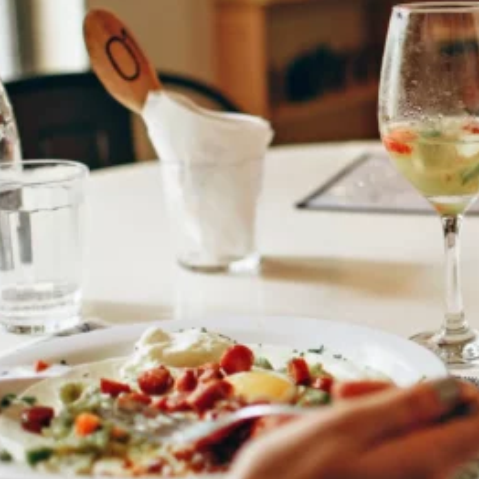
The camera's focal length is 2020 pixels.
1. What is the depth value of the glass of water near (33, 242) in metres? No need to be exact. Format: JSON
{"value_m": 1.2}
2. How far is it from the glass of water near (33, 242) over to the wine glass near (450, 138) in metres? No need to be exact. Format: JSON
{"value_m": 0.3}
